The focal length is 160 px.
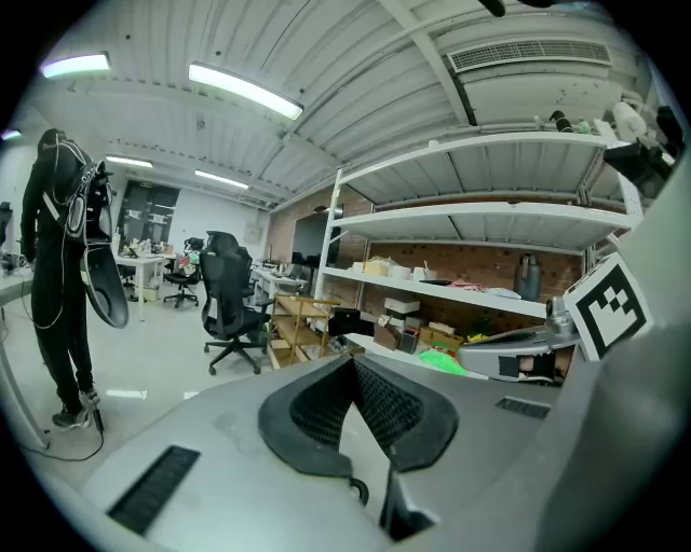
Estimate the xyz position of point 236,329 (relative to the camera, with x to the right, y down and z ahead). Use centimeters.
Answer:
(-87.1, 42.5, 109.0)

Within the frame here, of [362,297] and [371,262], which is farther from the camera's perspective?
[362,297]

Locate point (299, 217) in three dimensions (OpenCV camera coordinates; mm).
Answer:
(-1115, -1293, 3473)

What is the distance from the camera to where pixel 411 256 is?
1.531 metres

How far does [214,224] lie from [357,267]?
16.072 ft

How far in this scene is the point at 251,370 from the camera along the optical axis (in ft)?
4.008

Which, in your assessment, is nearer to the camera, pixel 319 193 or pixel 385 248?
pixel 385 248

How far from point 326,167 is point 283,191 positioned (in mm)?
1868

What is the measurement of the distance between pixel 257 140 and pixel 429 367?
11.664ft

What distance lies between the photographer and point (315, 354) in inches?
57.83

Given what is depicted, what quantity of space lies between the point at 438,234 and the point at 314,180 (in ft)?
10.357

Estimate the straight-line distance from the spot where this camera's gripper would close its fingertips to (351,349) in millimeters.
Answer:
1352

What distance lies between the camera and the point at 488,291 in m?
0.608

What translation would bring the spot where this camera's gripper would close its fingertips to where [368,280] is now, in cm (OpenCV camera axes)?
(11.7, -1.4, 94.4)

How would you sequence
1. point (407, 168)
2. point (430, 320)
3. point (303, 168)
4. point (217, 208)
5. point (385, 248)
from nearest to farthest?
point (407, 168)
point (430, 320)
point (385, 248)
point (303, 168)
point (217, 208)

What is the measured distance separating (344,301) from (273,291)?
1.058 m

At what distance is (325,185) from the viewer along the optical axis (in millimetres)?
2770

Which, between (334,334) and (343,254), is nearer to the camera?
(334,334)

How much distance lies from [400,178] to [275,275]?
2.338 meters

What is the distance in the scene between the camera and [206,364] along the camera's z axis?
1075 millimetres

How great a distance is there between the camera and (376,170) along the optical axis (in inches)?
44.33

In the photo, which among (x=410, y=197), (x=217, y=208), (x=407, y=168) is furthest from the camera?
(x=217, y=208)

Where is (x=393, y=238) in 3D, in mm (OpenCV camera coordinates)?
(448, -366, 1611)

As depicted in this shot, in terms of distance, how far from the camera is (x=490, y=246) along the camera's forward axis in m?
1.038

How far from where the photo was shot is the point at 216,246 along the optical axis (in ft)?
3.252

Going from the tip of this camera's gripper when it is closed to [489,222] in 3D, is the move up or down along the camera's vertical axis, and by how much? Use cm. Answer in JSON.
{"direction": "up", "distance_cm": 34.5}

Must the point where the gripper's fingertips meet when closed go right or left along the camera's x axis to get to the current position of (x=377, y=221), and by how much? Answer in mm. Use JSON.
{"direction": "right", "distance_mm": 185}
